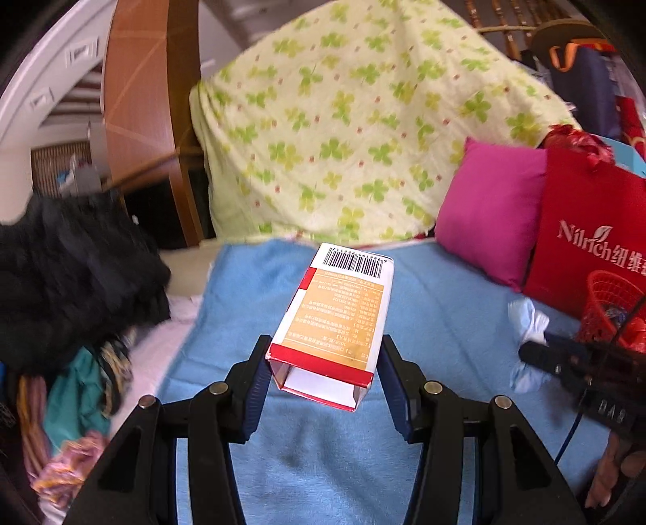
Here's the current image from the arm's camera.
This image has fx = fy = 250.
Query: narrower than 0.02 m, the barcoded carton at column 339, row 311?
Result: No
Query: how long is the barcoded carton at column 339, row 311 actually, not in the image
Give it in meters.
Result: It comes to about 0.086 m.
